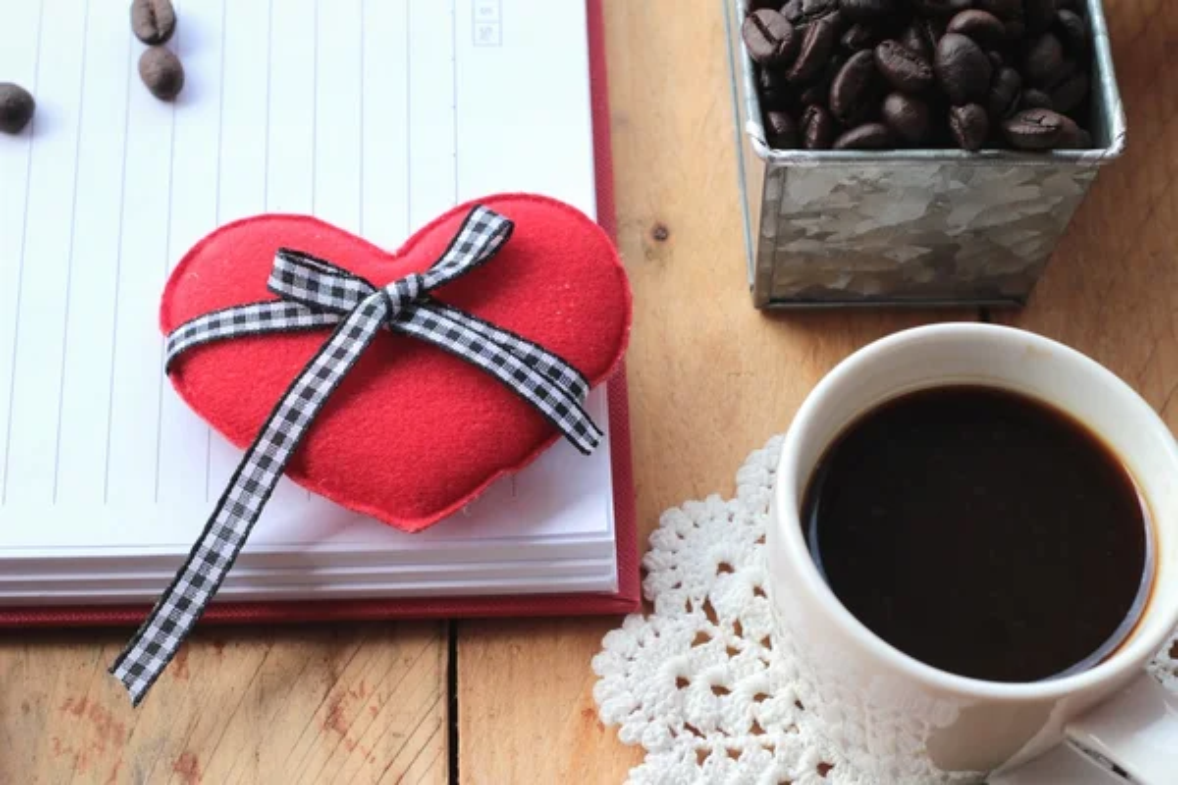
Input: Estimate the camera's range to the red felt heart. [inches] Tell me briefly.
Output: Roughly 14.6 inches.
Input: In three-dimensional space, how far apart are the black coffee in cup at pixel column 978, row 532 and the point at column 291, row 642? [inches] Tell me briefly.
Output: The distance is about 4.5 inches.
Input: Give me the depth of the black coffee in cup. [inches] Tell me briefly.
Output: Close to 13.9 inches.
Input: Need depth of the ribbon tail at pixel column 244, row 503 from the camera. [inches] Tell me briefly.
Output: 14.5 inches, roughly.
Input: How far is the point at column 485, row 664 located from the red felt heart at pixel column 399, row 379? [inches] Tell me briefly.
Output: That's roughly 2.0 inches.
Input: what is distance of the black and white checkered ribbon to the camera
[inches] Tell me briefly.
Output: About 14.4 inches.
